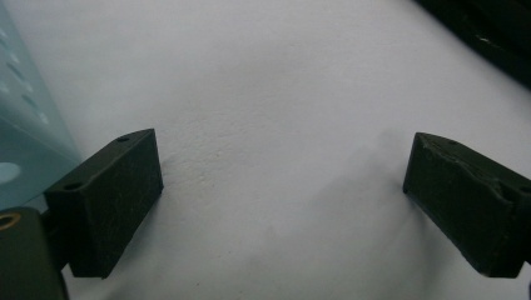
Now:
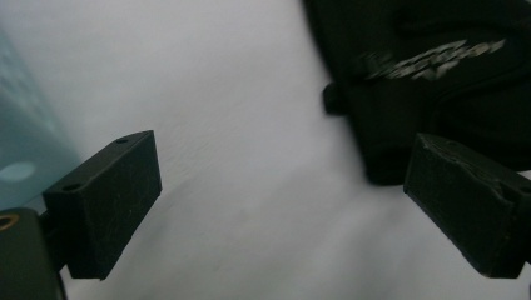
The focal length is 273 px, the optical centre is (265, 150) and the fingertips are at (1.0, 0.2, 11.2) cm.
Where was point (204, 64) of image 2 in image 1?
[227, 52]
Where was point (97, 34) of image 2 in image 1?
[109, 18]
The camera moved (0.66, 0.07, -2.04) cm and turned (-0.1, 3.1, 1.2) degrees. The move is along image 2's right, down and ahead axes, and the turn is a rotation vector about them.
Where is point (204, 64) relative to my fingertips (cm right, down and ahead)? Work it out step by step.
Match in image 1: (227, 52)
Lens distortion: small
Corrected for the turn = (227, 52) rotated by (0.1, -3.1, -1.2) degrees = (210, 52)
Parallax in y = 52 - 64 = -12 px
Pixels from centre = 52 - 150 = -98 px
Depth = (focal length × move down - pixels from centre × move ahead) / parallax = (273 × 0.07 - (-98) × (-2.04)) / (-12) = (19.11 - 199.92) / (-12) = -180.81 / (-12) = 15.1 cm
Right of the camera = (x - centre x) × depth / focal length = (204 - 265) × 15.1 / 273 = -3.4 cm
Down from the camera = (y - centre y) × depth / focal length = (64 - 150) × 15.1 / 273 = -4.8 cm
From the fingertips = (right, down, depth) - fingertips = (-3.4, -4.8, 15.1) - (1.0, 0.2, 11.2) = (-4.4, -5.0, 3.9) cm
Between the fingers? no
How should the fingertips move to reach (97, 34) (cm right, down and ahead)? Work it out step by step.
Match in image 1: (109, 18)
Lens distortion: small
Corrected for the turn = (109, 18) rotated by (0.1, -3.1, -1.2) degrees = (86, 17)
Parallax in y = 17 - 34 = -17 px
Pixels from centre = 17 - 150 = -133 px
Depth = (focal length × move down - pixels from centre × move ahead) / parallax = (273 × 0.07 - (-133) × (-2.04)) / (-17) = (19.11 - 271.32) / (-17) = -252.21 / (-17) = 14.8 cm
Right of the camera ≈ -9.3 cm
Down from the camera ≈ -6.4 cm
From the fingertips = (right, down, depth) - fingertips = (-9.3, -6.4, 14.8) - (1.0, 0.2, 11.2) = (-10.3, -6.6, 3.6) cm
Between the fingers? no
